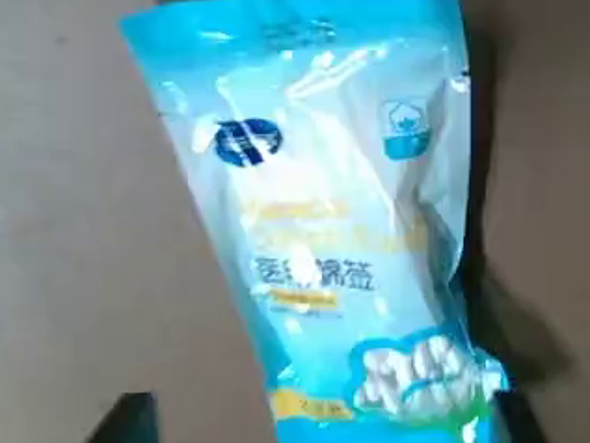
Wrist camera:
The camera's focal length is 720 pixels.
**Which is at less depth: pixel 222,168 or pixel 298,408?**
pixel 222,168

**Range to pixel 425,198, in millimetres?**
about 217 mm

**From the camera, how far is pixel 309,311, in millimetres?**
about 242 mm

